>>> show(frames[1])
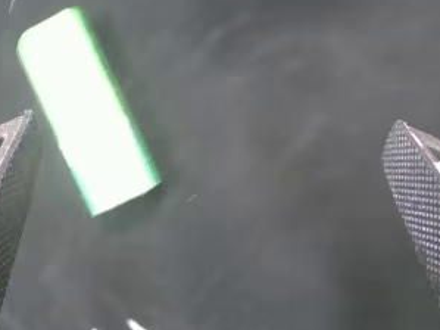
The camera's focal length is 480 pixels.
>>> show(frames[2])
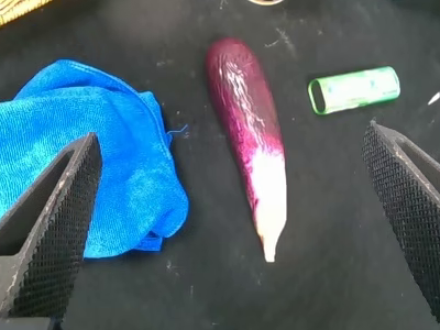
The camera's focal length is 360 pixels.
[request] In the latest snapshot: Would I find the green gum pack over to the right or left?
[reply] right
